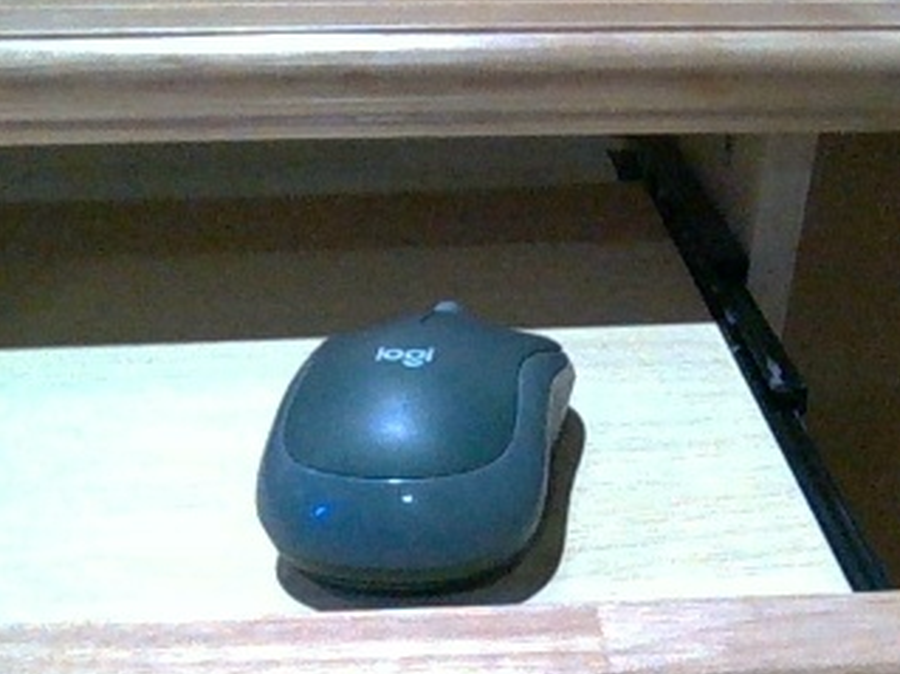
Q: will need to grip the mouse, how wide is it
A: Maybe 5.8 centimeters.
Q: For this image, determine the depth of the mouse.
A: I'd say 22.0 centimeters.
